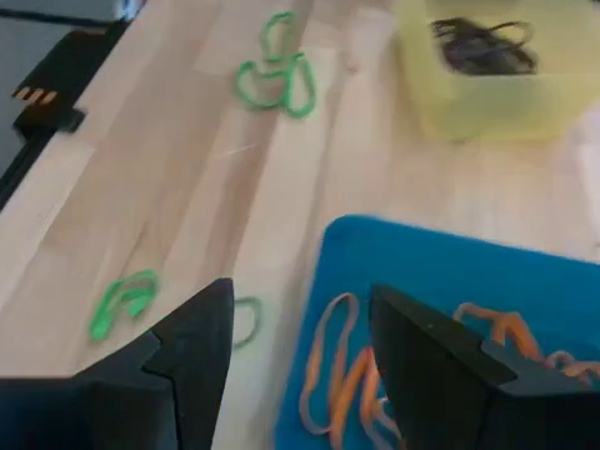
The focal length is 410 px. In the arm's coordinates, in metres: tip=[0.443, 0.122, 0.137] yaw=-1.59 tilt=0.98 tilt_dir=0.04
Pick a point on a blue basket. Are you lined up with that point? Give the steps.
Blue basket: at (591, 305)
Where the gripper would land if lowered vertically: (308, 405)
Offset right in the image: about 0.147 m
Offset up in the image: about 0.039 m
Image right, in the arm's axes = (cos(yaw), sin(yaw)) = (cos(-1.59), sin(-1.59)) = (-0.019, -1.000)
Image up, in the arm's axes = (-sin(yaw), cos(yaw)) = (1.000, -0.019)
Move = offset right * image right + offset up * image up = 0.147 * (-0.019, -1.000) + 0.039 * (1.000, -0.019) = (0.036, -0.148) m
Target = tip + move = (0.443, 0.122) + (0.036, -0.148) = (0.479, -0.026) m
Length of the move = sqrt(0.036^2 + (-0.148)^2) = 0.152 m
Lined up (within 0.02 m)? 0.152 >= 0.02, so no
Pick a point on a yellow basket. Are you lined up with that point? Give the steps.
Yellow basket: at (516, 106)
Where the gripper would land if lowered vertically: (308, 405)
Offset right in the image: about 0.155 m
Offset up in the image: about 0.184 m
Image right, in the arm's axes = (cos(yaw), sin(yaw)) = (cos(-1.59), sin(-1.59)) = (-0.019, -1.000)
Image up, in the arm's axes = (-sin(yaw), cos(yaw)) = (1.000, -0.019)
Move = offset right * image right + offset up * image up = 0.155 * (-0.019, -1.000) + 0.184 * (1.000, -0.019) = (0.181, -0.158) m
Target = tip + move = (0.443, 0.122) + (0.181, -0.158) = (0.624, -0.036) m
Length of the move = sqrt(0.181^2 + (-0.158)^2) = 0.240 m
Lined up (within 0.02 m)? 0.240 >= 0.02, so no
